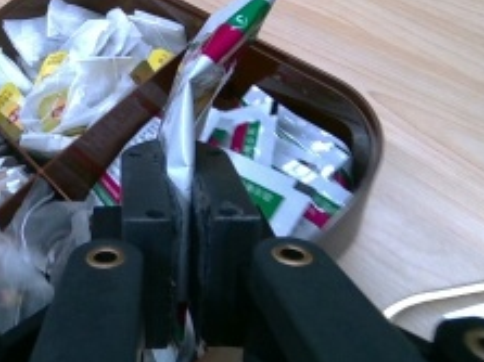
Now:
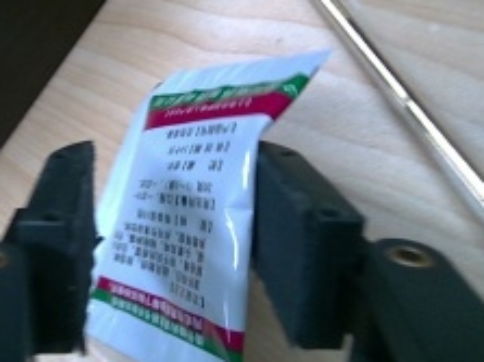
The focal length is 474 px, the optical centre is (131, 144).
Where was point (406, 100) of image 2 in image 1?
out of view
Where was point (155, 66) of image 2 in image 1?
out of view
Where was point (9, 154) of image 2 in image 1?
out of view
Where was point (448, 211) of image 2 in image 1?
out of view
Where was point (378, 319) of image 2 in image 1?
on the gripper
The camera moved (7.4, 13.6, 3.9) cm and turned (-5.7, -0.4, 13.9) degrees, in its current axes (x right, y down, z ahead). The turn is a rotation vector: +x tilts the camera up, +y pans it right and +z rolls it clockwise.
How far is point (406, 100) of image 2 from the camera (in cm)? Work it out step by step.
Same point in image 1: out of view, so can't triangulate
Depth by eye ≈ 12.7 cm
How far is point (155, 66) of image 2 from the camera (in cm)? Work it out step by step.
Same point in image 1: out of view, so can't triangulate
Depth by eye ≈ 16.6 cm
